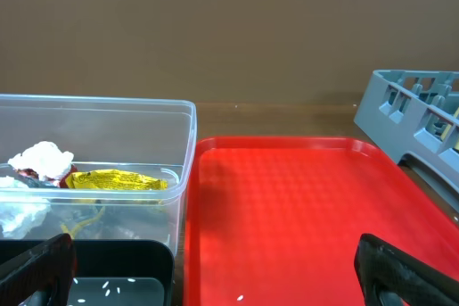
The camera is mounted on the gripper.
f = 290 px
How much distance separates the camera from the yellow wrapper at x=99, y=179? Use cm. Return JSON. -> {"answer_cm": 31.8}
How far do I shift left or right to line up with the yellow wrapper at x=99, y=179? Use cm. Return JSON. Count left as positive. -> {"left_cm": 13.0}
